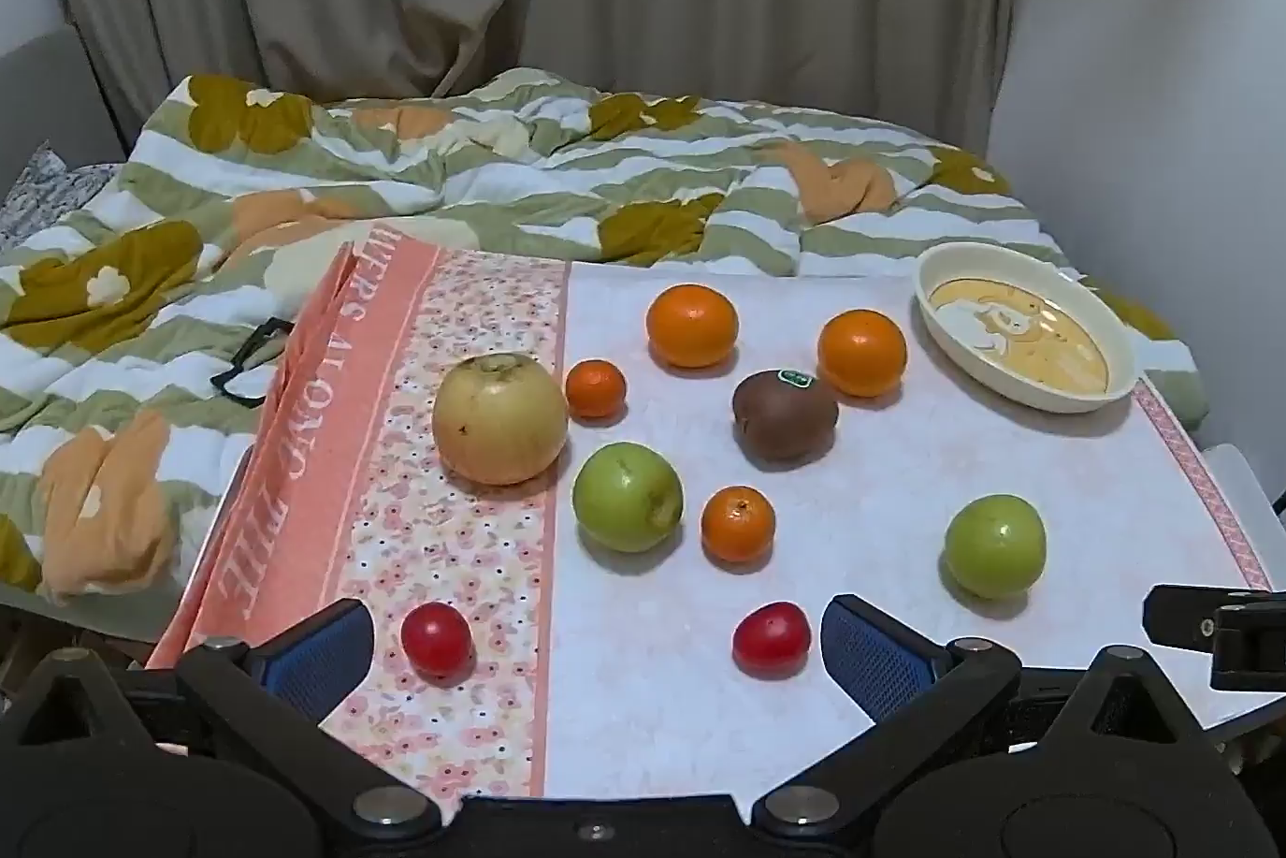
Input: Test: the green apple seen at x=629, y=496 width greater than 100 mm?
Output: no
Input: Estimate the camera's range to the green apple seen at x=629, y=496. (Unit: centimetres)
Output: Around 32.3 cm.
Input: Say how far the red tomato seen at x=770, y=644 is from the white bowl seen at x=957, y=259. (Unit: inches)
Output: Estimated: 15.8 in.
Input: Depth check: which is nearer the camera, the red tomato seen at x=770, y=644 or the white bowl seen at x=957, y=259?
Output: The red tomato is the nearer one.
